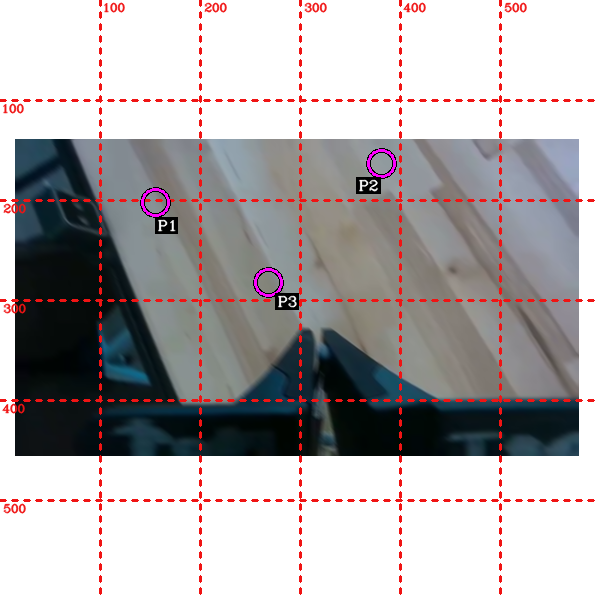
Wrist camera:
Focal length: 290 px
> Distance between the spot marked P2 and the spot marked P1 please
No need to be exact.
approximately 237 mm
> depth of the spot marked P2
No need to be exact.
approximately 276 mm
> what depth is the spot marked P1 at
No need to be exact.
approximately 307 mm
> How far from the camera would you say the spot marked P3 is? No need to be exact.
approximately 280 mm
